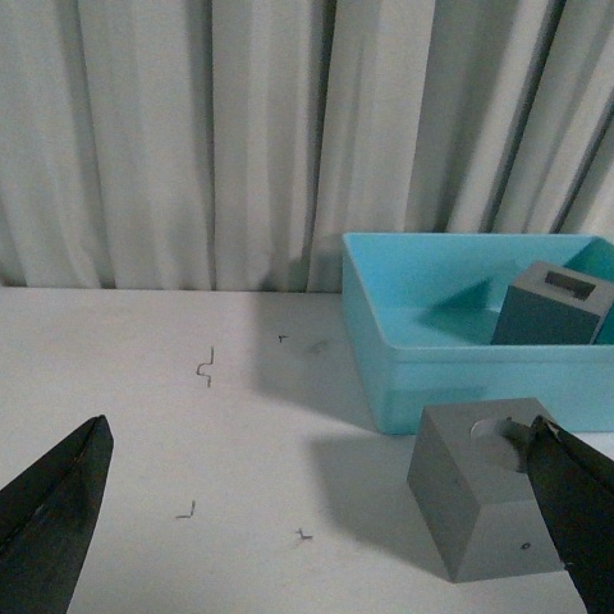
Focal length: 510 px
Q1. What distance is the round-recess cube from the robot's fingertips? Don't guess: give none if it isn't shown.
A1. The gap is 25.5 cm.

